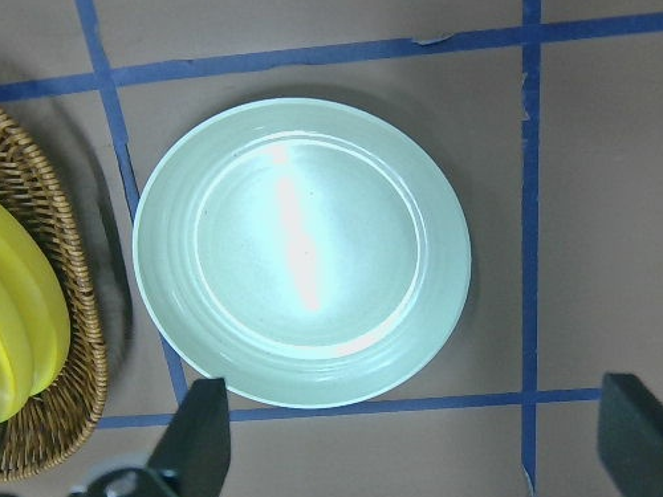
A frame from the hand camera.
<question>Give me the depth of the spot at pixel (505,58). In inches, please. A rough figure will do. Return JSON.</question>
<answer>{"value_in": 13}</answer>
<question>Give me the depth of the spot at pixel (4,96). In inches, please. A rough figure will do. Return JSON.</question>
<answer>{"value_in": 14}</answer>
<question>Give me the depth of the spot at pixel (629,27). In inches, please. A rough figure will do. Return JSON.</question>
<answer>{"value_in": 13}</answer>
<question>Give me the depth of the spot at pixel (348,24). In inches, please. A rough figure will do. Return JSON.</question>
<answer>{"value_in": 13}</answer>
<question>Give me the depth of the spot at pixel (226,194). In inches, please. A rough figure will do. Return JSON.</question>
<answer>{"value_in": 15}</answer>
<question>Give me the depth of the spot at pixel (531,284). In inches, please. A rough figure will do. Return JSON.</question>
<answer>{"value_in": 15}</answer>
